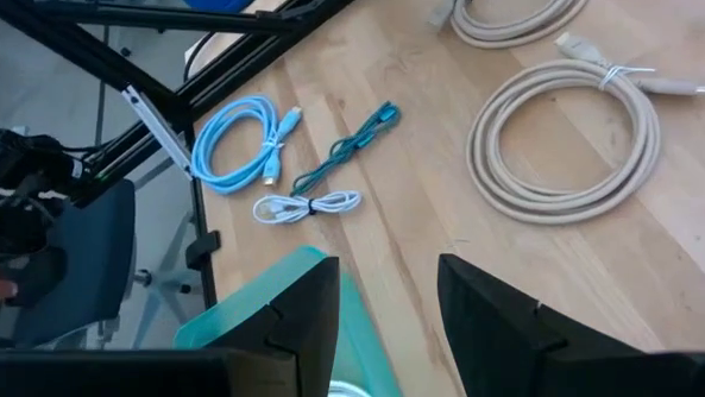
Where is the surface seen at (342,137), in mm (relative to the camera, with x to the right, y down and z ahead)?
(-11, -72, 455)

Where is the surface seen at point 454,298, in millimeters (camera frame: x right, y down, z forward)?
(24, 23, 89)

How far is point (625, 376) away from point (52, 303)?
1518 millimetres

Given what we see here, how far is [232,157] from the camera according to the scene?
536 millimetres

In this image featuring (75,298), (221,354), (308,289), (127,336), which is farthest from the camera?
(127,336)

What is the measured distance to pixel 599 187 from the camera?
1.000ft

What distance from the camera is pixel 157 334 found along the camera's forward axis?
1537 millimetres

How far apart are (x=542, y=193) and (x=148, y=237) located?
1.928m

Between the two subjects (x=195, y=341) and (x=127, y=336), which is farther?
(x=127, y=336)

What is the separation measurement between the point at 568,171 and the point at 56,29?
0.574 meters

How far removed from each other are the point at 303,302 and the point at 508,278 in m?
0.281

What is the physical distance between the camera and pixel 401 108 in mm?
431

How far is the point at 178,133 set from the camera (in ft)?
2.005

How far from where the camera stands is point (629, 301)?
0.271 m

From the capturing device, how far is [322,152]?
0.461m

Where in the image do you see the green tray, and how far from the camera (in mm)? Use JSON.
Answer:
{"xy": [251, 292], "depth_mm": 409}

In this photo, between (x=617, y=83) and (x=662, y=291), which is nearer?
(x=662, y=291)

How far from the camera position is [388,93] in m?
0.448
